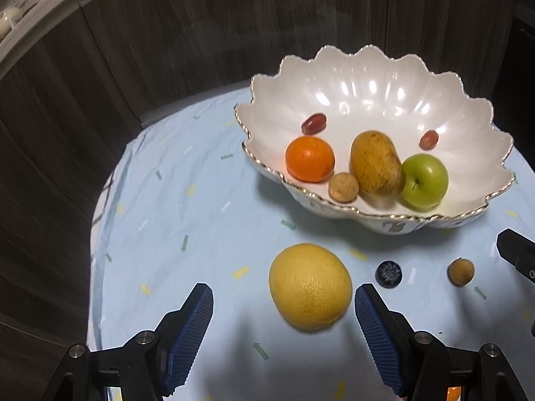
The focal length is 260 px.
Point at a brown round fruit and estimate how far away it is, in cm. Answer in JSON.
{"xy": [460, 272], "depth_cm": 16.9}
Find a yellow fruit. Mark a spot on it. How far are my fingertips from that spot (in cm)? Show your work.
Where the fingertips would meet: at (283, 288), depth ≈ 13.1 cm
Yellow fruit: at (308, 279), depth ≈ 15.2 cm
Forward = object depth − fingertip depth = 15.2 − 13.1 = 2.1 cm
Right of the fingertips ≈ 1.5 cm
Down from the fingertips ≈ 0.0 cm
Straight-line distance = √(forward² + right² + down²) = √(2.1² + 1.5² + 0.0²) = 2.6 cm
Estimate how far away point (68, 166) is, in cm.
51.0
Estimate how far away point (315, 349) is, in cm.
17.0
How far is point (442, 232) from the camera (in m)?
0.20
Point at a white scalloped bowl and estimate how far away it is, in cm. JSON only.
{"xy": [366, 90], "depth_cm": 29.7}
